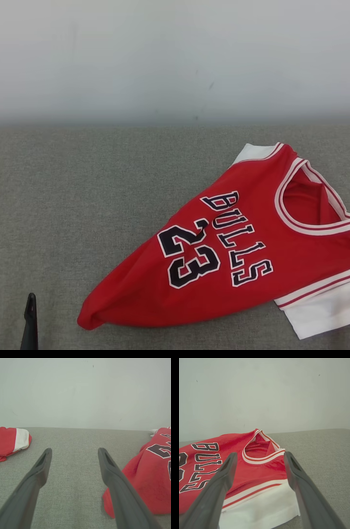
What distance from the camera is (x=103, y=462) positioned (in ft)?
0.306

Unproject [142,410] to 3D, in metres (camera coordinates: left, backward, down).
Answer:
(-0.312, -0.664, -0.181)

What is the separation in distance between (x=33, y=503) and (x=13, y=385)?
64.2 centimetres

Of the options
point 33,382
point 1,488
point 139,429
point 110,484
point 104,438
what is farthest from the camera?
point 139,429

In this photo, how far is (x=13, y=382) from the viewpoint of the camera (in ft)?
1.707

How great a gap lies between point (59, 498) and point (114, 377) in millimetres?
591

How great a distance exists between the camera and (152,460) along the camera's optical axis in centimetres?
23.5

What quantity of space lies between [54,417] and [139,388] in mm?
461

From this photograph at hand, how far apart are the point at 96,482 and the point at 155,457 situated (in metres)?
0.128

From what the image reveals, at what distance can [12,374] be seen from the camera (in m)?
0.506

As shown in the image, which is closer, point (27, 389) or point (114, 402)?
point (27, 389)

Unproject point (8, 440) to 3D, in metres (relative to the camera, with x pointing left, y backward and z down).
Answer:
(0.203, -0.280, -0.008)

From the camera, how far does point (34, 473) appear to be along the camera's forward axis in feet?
0.246

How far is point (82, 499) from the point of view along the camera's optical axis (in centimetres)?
20.3

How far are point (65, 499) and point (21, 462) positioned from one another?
0.148 meters

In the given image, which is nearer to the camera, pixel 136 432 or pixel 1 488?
pixel 1 488

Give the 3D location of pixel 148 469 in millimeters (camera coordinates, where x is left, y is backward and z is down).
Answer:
(-117, -221, 48)

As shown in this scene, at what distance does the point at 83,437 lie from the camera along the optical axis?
0.398 m

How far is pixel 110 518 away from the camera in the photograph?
183mm

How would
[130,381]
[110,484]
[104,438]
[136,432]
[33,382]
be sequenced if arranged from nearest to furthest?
[110,484] < [104,438] < [136,432] < [33,382] < [130,381]

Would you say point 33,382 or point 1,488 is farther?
point 33,382

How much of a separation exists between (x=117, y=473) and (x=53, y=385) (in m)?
0.588

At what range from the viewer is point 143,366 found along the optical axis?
22.41 inches
